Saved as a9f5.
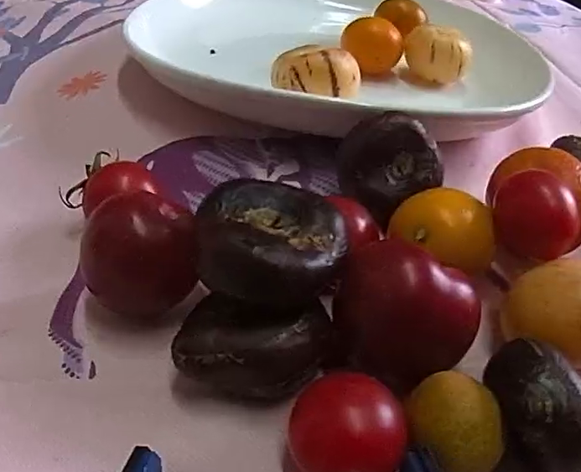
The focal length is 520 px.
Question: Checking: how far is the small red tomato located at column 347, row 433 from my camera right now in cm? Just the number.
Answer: 10.9

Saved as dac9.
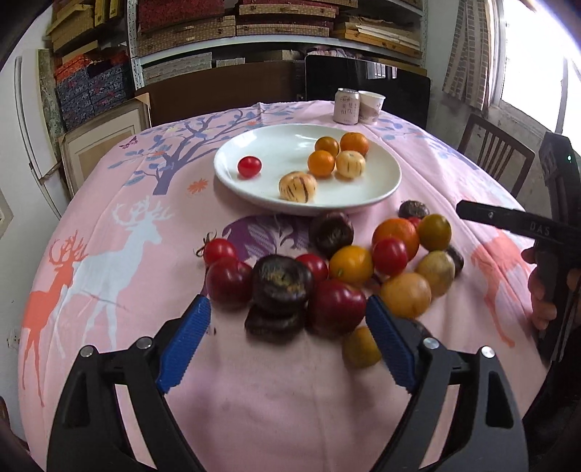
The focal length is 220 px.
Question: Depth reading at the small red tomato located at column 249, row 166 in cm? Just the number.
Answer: 27.1

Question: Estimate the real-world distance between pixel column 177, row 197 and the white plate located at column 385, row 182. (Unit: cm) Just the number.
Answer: 28.0

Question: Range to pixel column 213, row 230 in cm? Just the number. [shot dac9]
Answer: 23.3

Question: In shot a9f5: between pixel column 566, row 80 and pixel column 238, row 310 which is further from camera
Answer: pixel column 566, row 80

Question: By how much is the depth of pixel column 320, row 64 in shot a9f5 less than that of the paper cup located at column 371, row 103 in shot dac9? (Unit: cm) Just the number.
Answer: 23.7

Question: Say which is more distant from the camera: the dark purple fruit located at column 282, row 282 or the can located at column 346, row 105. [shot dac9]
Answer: can

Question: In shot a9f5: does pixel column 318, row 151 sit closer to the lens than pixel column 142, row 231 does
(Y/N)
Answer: N

